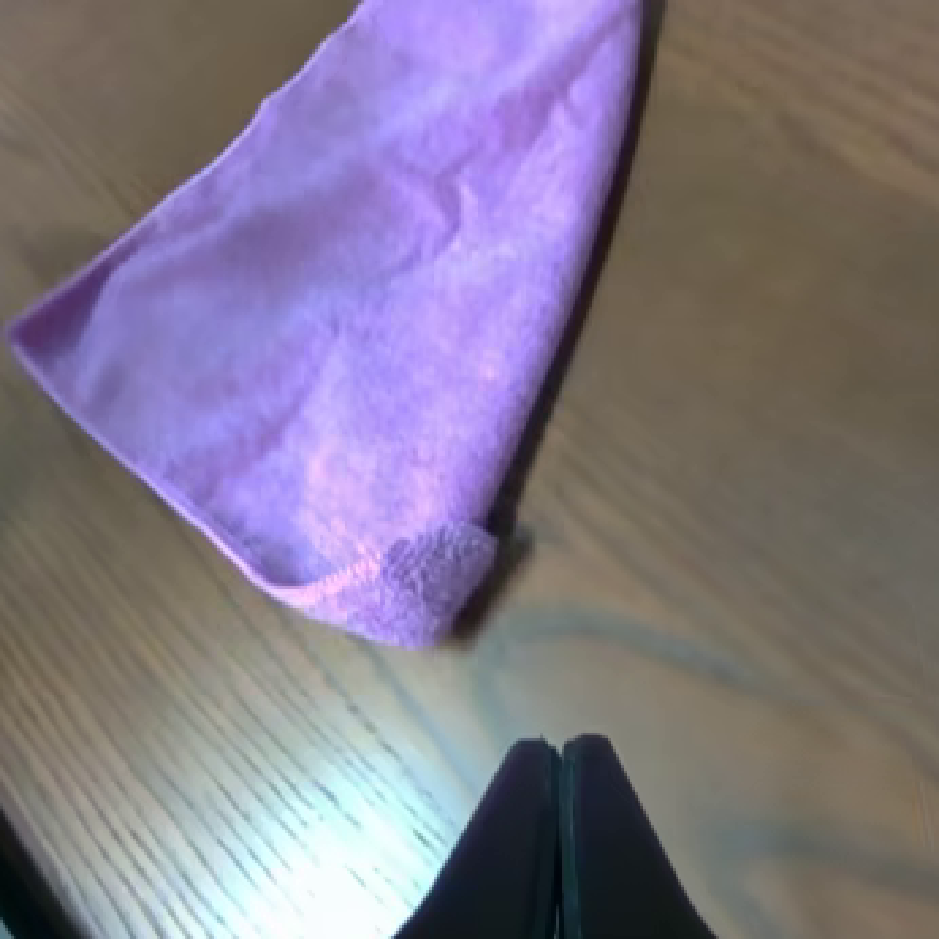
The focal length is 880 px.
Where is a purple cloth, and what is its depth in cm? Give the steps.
Position in the image: (297, 343)
Edge pixels: (190, 517), (634, 74)
Span in the image = √((634 − 190)² + (517 − 74)²) = 627 px
Physical span ≈ 25.1 cm
Distance from the camera = focal length × physical span ÷ span in the image = 880 × 25.1 ÷ 627 = 35.2 cm
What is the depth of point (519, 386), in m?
0.31
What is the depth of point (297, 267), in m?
0.37
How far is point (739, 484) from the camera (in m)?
0.30
